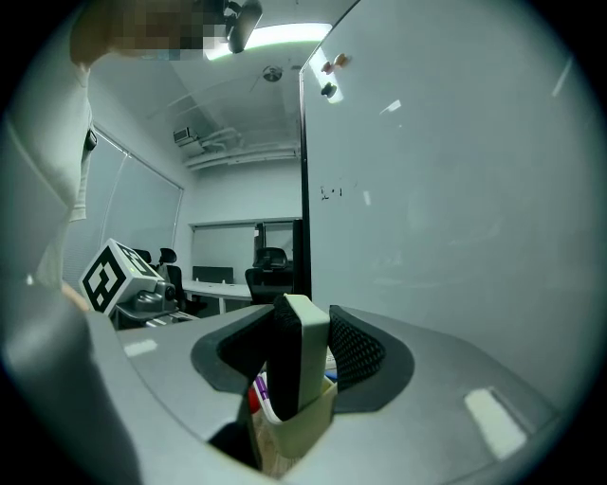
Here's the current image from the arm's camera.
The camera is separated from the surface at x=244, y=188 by 8 ft.
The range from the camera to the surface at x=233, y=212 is 8 ft.
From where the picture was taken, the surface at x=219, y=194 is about 8 ft away.
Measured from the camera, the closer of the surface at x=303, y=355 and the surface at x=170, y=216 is the surface at x=303, y=355.
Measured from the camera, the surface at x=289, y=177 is 8 ft away.
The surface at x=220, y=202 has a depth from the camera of 8 ft.
